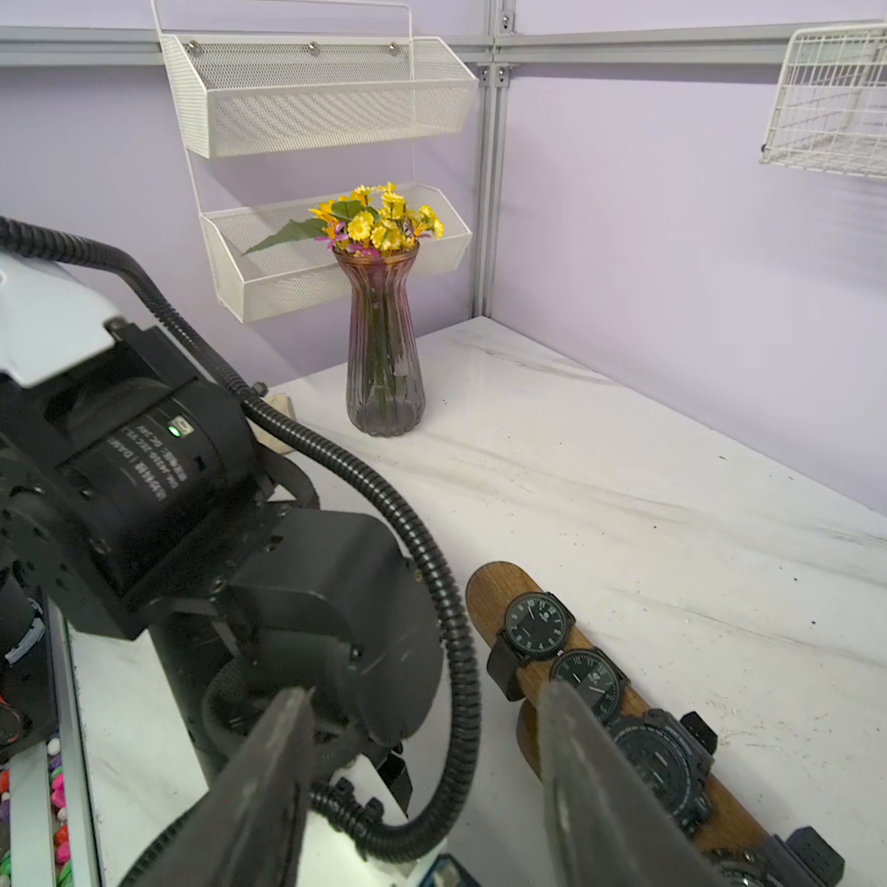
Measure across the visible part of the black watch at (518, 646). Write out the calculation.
Actual size ≈ 6.4 cm
Edges: (492, 679), (558, 599)
Apparent size = √((558 − 492)² + (679 − 599)²) = 104 px
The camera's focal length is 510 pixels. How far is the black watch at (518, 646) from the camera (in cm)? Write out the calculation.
Distance = focal length × actual size / apparent size = 510 × 6.4 / 104 = 31.4 cm
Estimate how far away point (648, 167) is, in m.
0.648
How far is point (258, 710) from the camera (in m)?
0.176
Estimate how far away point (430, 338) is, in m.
0.874
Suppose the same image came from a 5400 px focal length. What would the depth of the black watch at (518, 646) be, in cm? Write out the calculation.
Distance = focal length × actual size / apparent size = 5400 × 6.4 / 104 = 332.3 cm
